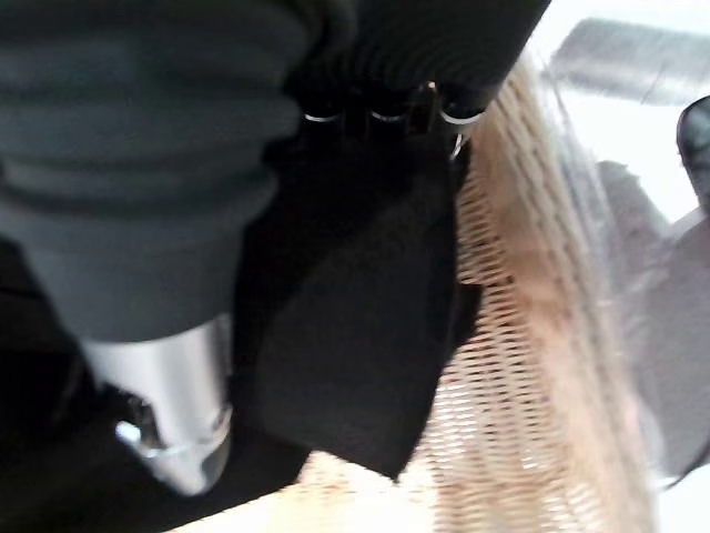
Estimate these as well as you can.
- point 321,370 distance from viewpoint (cm): 11.0
- point 458,103 z distance from camera (cm): 9.2
- camera range to point 72,360 (cm): 11.0
